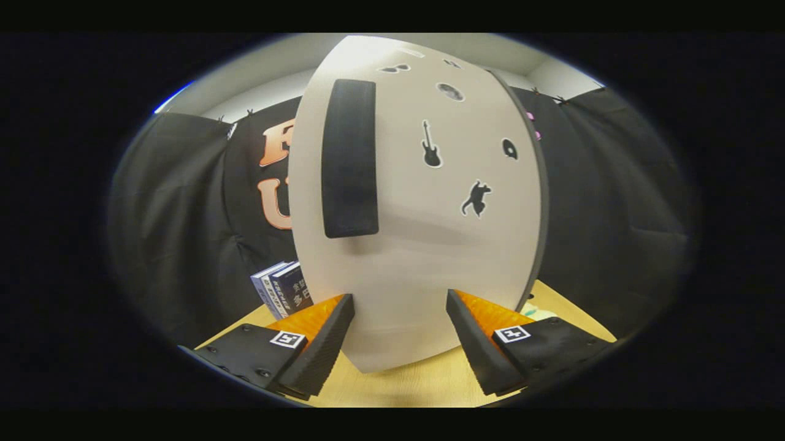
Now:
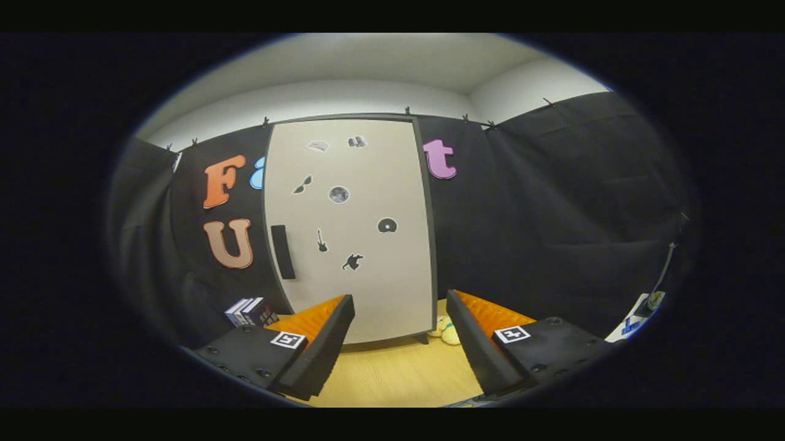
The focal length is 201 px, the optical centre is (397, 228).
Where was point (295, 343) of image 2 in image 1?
on the gripper
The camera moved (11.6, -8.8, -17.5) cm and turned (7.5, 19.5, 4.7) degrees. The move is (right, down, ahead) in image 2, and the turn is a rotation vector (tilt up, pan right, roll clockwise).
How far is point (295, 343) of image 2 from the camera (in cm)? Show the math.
Match in image 1: it moves with the camera, so can't triangulate
Depth by eye ≈ 6.9 cm
